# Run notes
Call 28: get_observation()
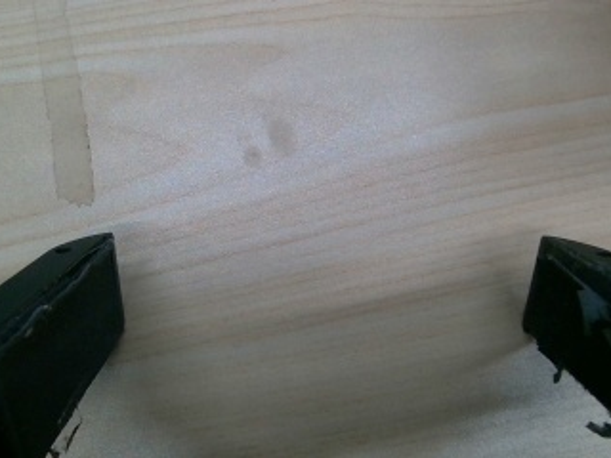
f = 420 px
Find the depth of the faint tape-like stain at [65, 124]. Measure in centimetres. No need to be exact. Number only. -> 10
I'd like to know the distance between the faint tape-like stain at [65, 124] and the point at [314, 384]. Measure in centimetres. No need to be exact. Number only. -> 9
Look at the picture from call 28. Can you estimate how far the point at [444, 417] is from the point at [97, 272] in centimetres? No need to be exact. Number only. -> 8
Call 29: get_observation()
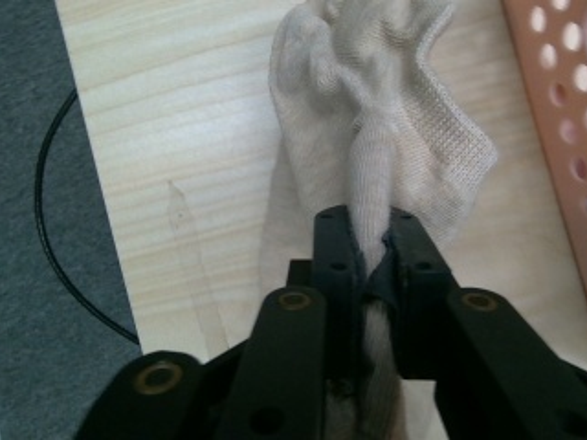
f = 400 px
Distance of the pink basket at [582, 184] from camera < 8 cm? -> no
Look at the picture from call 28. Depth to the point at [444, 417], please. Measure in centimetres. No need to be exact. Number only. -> 10
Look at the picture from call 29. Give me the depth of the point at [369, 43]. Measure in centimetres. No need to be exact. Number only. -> 12
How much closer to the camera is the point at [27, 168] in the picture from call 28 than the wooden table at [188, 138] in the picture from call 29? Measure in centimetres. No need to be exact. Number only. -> 8
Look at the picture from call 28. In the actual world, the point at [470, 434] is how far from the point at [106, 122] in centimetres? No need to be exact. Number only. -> 12
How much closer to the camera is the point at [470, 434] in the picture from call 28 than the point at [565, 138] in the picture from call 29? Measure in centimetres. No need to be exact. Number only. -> 5
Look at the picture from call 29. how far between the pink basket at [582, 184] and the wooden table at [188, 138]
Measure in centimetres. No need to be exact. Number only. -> 16
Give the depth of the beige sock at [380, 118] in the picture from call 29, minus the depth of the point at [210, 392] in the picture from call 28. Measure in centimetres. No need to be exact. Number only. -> 2
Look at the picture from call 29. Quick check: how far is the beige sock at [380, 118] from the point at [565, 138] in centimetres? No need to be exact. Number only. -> 9
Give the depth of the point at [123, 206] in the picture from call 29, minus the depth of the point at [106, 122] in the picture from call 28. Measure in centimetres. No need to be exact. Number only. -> 8
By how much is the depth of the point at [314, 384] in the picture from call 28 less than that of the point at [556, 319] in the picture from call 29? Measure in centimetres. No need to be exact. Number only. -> 7
